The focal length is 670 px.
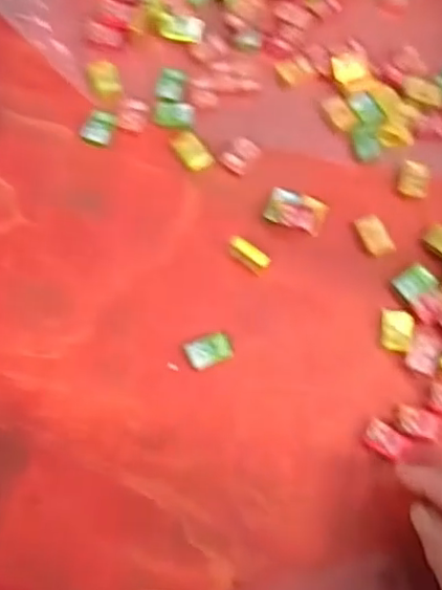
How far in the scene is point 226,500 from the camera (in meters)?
0.395

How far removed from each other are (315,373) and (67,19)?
31.9 cm

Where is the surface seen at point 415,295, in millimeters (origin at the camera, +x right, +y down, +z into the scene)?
(128, 0, 441)

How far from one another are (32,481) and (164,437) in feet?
0.271

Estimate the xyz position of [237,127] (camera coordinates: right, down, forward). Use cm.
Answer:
(1.1, -11.9, 47.5)

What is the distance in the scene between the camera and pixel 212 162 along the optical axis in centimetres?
46.5

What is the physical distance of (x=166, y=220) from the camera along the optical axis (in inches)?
18.00

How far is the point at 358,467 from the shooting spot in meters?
0.405

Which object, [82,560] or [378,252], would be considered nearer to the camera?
[82,560]

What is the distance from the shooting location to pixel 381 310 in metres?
0.440

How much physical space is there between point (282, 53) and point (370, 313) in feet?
0.681

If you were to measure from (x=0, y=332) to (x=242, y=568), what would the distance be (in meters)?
0.208

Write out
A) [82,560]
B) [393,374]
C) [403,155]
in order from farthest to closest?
[403,155], [393,374], [82,560]

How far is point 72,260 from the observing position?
1.472 ft

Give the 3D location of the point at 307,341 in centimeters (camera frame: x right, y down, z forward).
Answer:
(5.6, 3.0, 42.9)

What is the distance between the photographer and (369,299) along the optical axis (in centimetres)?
44.2

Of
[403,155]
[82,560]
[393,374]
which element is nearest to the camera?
[82,560]

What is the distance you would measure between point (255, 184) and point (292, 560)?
24.3 centimetres

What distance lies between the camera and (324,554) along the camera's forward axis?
1.267ft

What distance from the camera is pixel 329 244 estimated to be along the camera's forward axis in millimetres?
448

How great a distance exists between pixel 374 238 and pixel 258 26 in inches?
7.27

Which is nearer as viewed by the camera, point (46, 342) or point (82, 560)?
point (82, 560)

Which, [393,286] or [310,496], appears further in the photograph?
[393,286]
